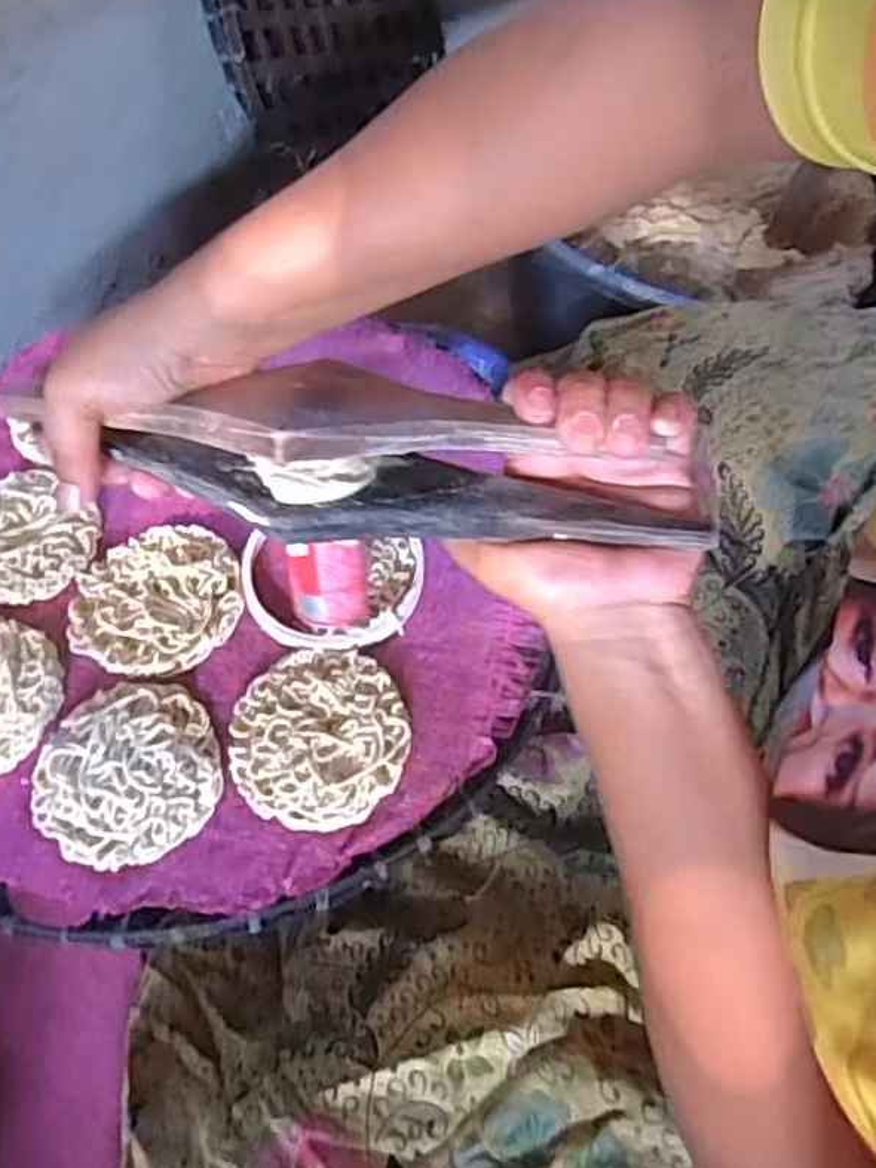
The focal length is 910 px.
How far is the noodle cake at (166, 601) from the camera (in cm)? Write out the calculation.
Edge pixels: (66, 610), (244, 610)
Real size ~ 8.4 cm
Apparent size = 244 - 66 = 178 px
Depth = focal length * real size / apparent size = 910 * 8.4 / 178 = 42.9 cm
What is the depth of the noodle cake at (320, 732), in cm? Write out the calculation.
Edge pixels: (228, 742), (411, 742)
Real size ~ 7.9 cm
Apparent size = 411 - 228 = 183 px
Depth = focal length * real size / apparent size = 910 * 7.9 / 183 = 39.3 cm
